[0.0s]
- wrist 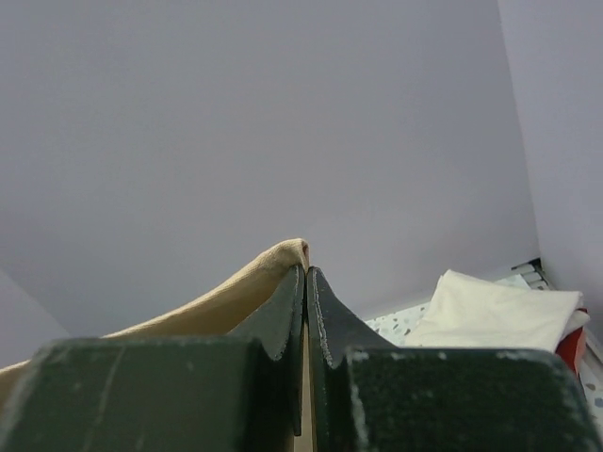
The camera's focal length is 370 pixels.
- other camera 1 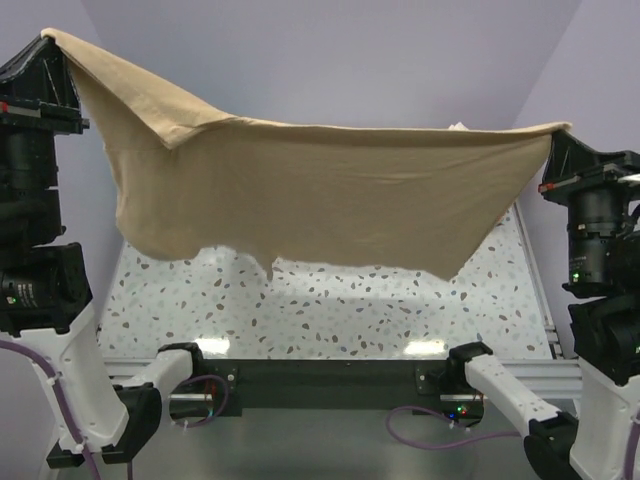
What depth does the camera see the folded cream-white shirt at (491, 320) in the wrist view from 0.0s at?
64.1 centimetres.
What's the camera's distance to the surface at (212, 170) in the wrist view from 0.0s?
74.4 centimetres.
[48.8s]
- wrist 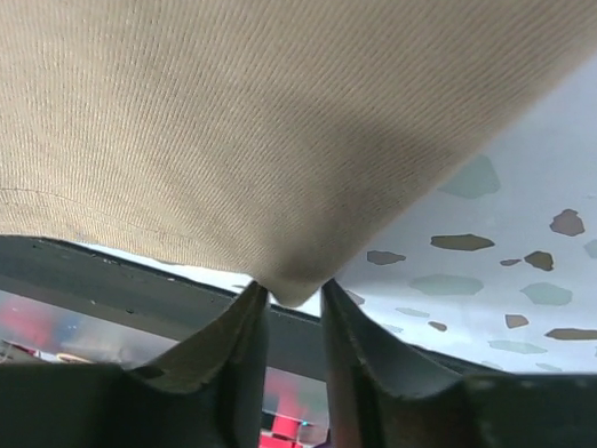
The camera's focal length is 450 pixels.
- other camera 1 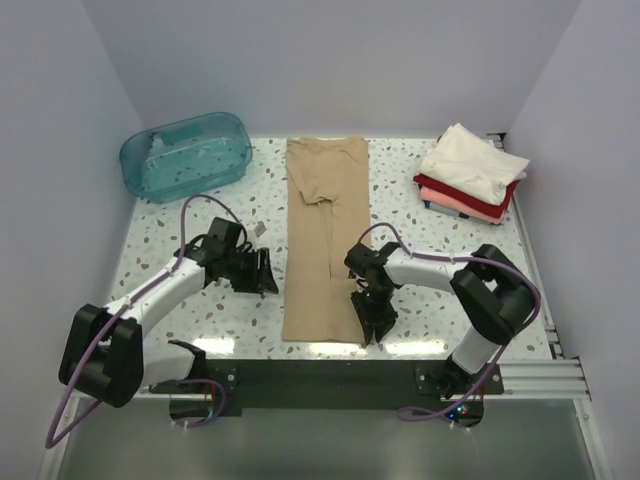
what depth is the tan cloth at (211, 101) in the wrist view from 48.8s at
7.3 centimetres.
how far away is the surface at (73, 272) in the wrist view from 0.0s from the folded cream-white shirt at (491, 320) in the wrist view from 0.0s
92.5 centimetres.
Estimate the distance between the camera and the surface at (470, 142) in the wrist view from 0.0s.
70.4 centimetres.
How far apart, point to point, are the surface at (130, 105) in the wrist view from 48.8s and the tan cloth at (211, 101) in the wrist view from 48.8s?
1.7 centimetres.
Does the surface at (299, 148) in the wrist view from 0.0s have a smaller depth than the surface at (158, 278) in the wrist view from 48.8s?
No.
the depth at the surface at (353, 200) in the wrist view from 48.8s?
8.5 centimetres.
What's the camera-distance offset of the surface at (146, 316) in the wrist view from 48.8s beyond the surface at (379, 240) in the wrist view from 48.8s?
12.4 centimetres.
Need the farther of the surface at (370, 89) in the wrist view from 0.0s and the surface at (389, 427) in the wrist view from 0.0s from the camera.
The surface at (370, 89) in the wrist view from 0.0s.
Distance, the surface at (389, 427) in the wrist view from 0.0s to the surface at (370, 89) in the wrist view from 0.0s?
69.0 centimetres.
